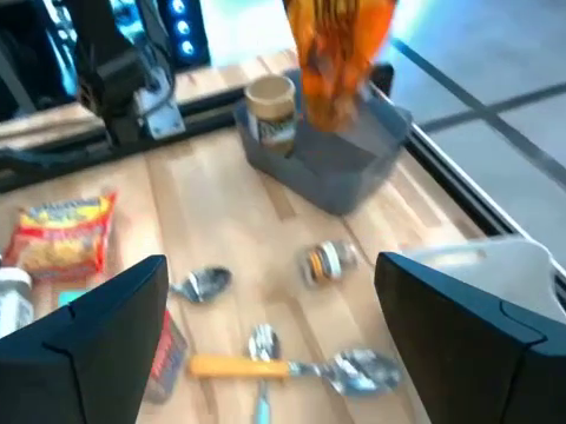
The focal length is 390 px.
**Question:** how far is the small spice jar @ (329,260) in front of gripper along the direction its pointing
**Answer:** 251 millimetres

**Question:** Which side of the fingers is the small spice jar @ (329,260) on, and how far over?
**Answer:** 74 millimetres to the right

